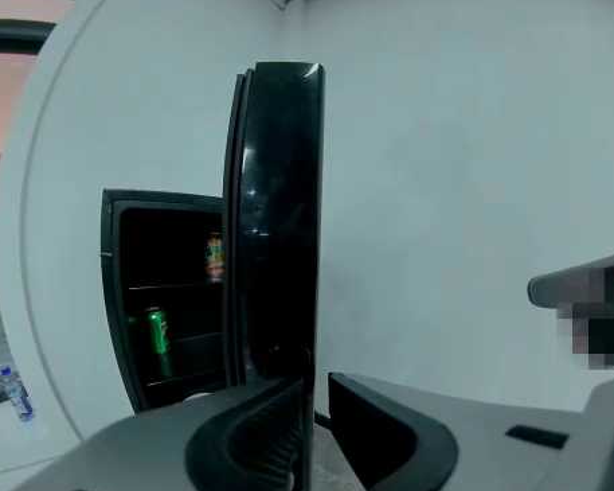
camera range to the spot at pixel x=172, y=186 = 64.6 cm.
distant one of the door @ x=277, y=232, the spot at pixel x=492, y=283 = The spot at pixel x=492, y=283.
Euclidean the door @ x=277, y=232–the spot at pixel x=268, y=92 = 8.6 cm.
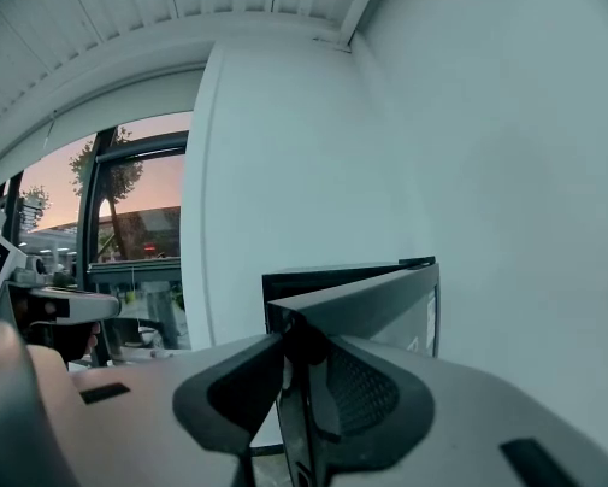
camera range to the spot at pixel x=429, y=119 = 63.1 cm.
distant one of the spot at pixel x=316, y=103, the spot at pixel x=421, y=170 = The spot at pixel x=316, y=103.
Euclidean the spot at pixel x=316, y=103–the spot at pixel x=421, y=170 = 67.7 cm.
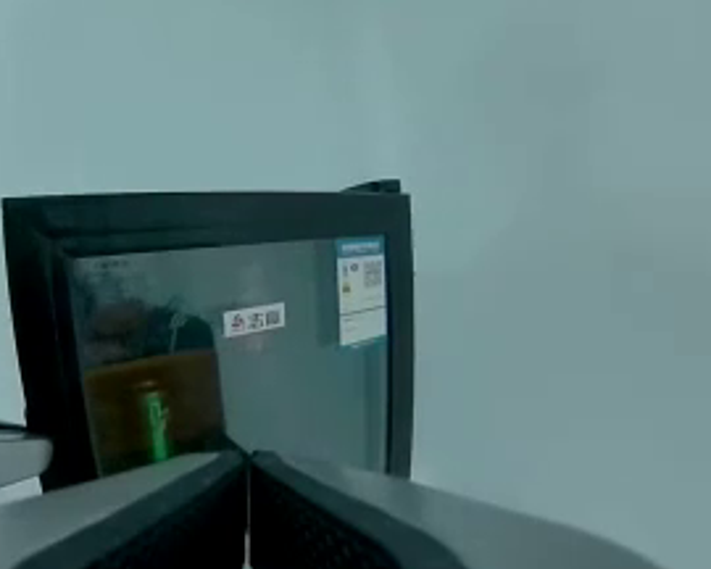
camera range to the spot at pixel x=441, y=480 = 88.2 cm.
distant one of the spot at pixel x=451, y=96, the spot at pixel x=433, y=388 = The spot at pixel x=433, y=388.
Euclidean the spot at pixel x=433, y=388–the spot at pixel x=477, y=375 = 11.4 cm.
